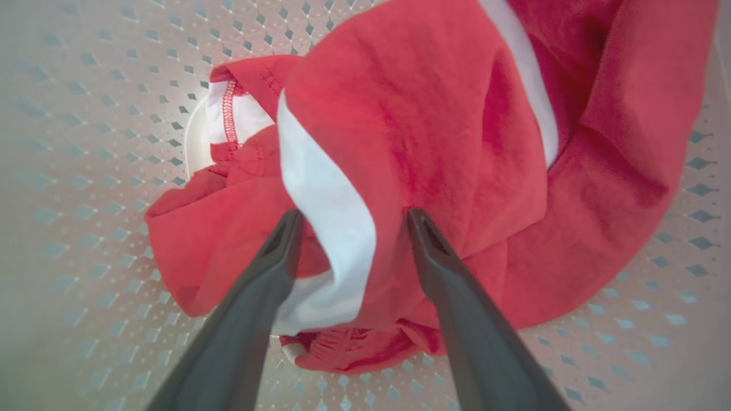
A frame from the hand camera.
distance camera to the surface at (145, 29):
0.115 metres
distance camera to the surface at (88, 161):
0.113 metres
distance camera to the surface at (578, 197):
0.130 metres
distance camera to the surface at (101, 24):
0.101 metres
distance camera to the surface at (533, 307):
0.154 metres
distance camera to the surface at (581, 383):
0.124 metres
